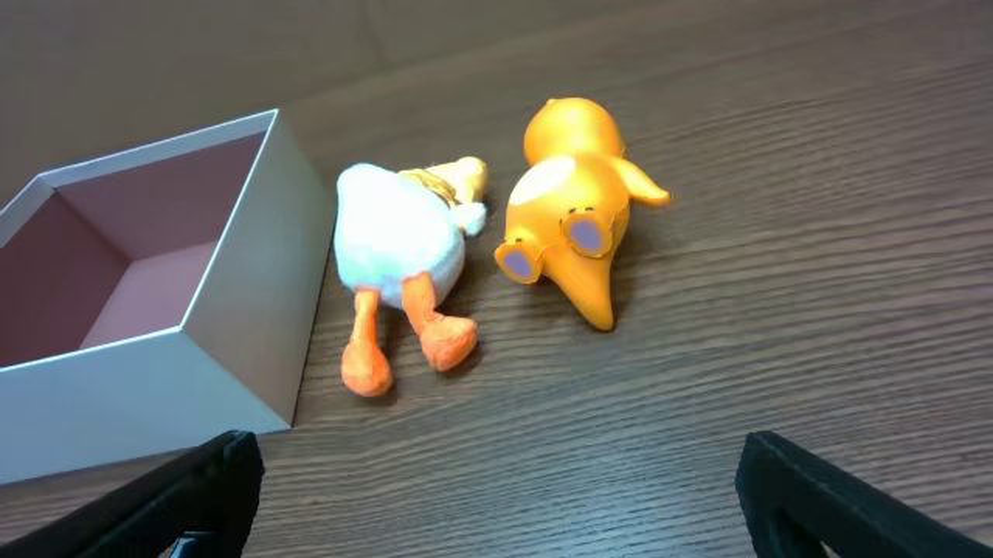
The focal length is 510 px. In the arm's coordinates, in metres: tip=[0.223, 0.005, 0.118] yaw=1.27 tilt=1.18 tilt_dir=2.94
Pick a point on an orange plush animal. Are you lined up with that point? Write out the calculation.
Orange plush animal: at (573, 225)
Where the gripper would land if lowered vertically: below the image
Gap right in the image ~ 0.022 m
Gap up in the image ~ 0.140 m
Image right, in the arm's axes = (cos(yaw), sin(yaw)) = (cos(1.27), sin(1.27)) = (0.296, 0.955)
Image up, in the arm's axes = (-sin(yaw), cos(yaw)) = (-0.955, 0.296)
Move = gap right * image right + gap up * image up = 0.022 * (0.296, 0.955) + 0.140 * (-0.955, 0.296) = (-0.127, 0.062) m
New position = tip + move = (0.223, 0.005) + (-0.127, 0.062) = (0.096, 0.067) m
Length of the move = sqrt((-0.127)**2 + 0.062**2) = 0.141 m
Lined up (within 0.02 m)? 0.141 >= 0.02, so no
